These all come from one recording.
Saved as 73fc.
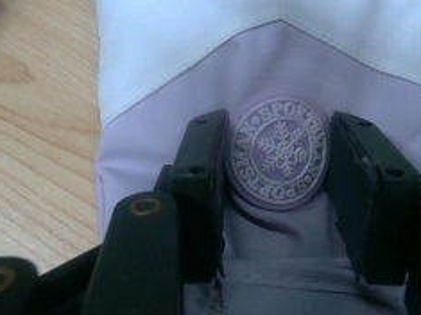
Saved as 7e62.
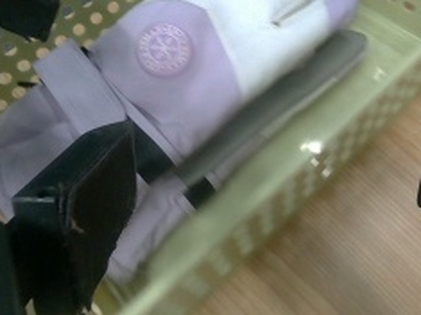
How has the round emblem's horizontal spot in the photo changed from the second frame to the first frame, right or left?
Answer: Right
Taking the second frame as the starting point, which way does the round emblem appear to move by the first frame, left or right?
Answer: Right
